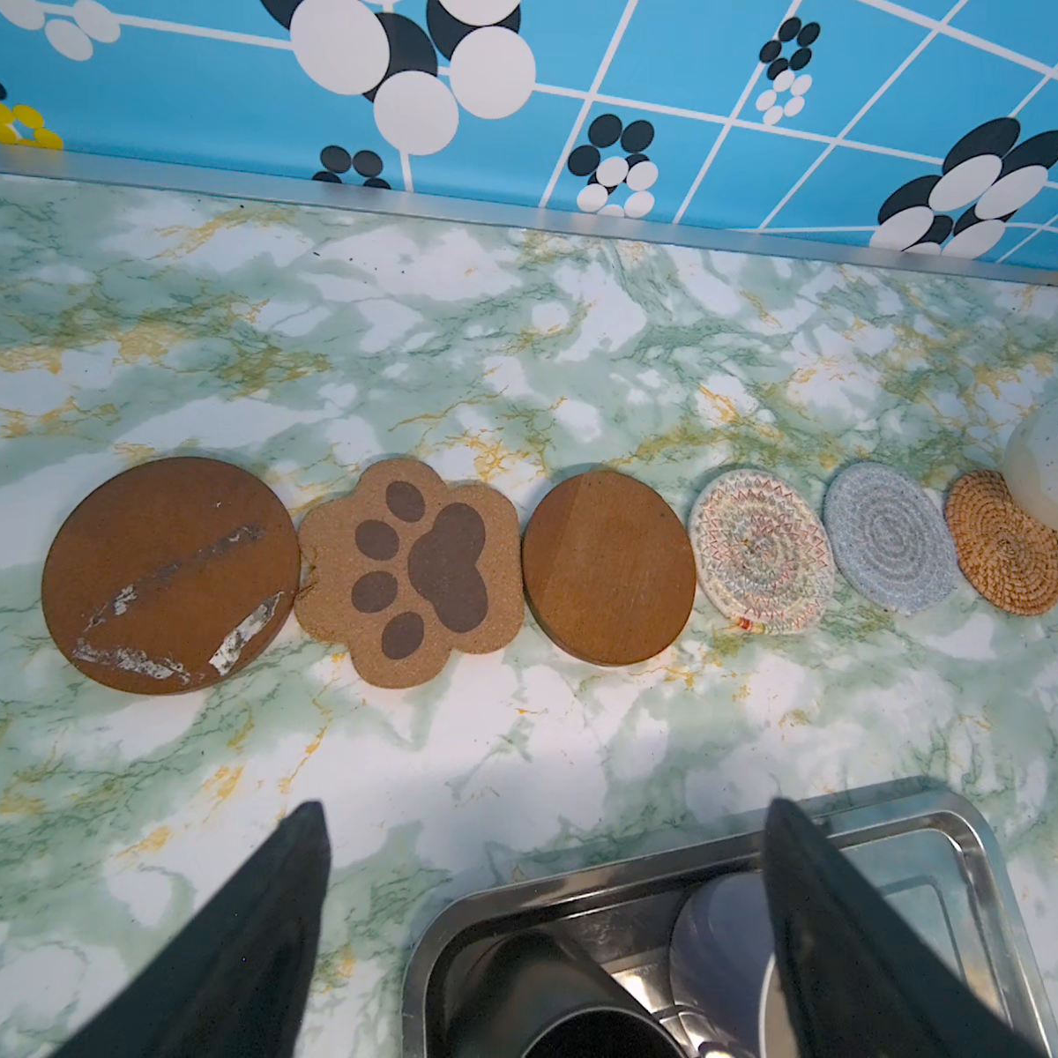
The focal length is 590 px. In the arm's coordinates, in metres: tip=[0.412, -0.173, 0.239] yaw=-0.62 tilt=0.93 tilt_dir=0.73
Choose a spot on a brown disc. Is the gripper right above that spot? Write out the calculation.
Brown disc: pixel (168, 573)
Where the gripper would land: (402, 799)
Offset right in the picture ~ -0.123 m
Offset up in the picture ~ 0.095 m
Picture right, in the arm's axes = (cos(yaw), sin(yaw)) = (cos(-0.62), sin(-0.62)) = (0.814, -0.581)
Picture up, in the arm's axes = (-sin(yaw), cos(yaw)) = (0.581, 0.814)
Move = offset right * picture right + offset up * picture up = -0.123 * (0.814, -0.581) + 0.095 * (0.581, 0.814) = (-0.045, 0.149) m
New position = tip + move = (0.412, -0.173) + (-0.045, 0.149) = (0.367, -0.024) m
Distance to move = sqrt((-0.045)**2 + 0.149**2) = 0.156 m
Lined up (within 0.02 m)? 0.156 >= 0.02, so no
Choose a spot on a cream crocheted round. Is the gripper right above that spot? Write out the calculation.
Cream crocheted round: pixel (763, 551)
Where the gripper would land: (402, 799)
Offset right in the picture ~ 0.219 m
Offset up in the picture ~ 0.137 m
Picture right, in the arm's axes = (cos(yaw), sin(yaw)) = (cos(-0.62), sin(-0.62)) = (0.814, -0.581)
Picture up, in the arm's axes = (-sin(yaw), cos(yaw)) = (0.581, 0.814)
Move = offset right * picture right + offset up * picture up = 0.219 * (0.814, -0.581) + 0.137 * (0.581, 0.814) = (0.258, -0.016) m
New position = tip + move = (0.412, -0.173) + (0.258, -0.016) = (0.670, -0.189) m
Distance to move = sqrt(0.258**2 + (-0.016)**2) = 0.258 m
Lined up (within 0.02 m)? 0.258 >= 0.02, so no
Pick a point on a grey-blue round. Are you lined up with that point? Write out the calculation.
Grey-blue round: pixel (887, 535)
Where the gripper would land: (402, 799)
Offset right in the picture ~ 0.322 m
Offset up in the picture ~ 0.158 m
Picture right, in the arm's axes = (cos(yaw), sin(yaw)) = (cos(-0.62), sin(-0.62)) = (0.814, -0.581)
Picture up, in the arm's axes = (-sin(yaw), cos(yaw)) = (0.581, 0.814)
Move = offset right * picture right + offset up * picture up = 0.322 * (0.814, -0.581) + 0.158 * (0.581, 0.814) = (0.354, -0.058) m
New position = tip + move = (0.412, -0.173) + (0.354, -0.058) = (0.766, -0.231) m
Distance to move = sqrt(0.354**2 + (-0.058)**2) = 0.359 m
Lined up (within 0.02 m)? 0.359 >= 0.02, so no
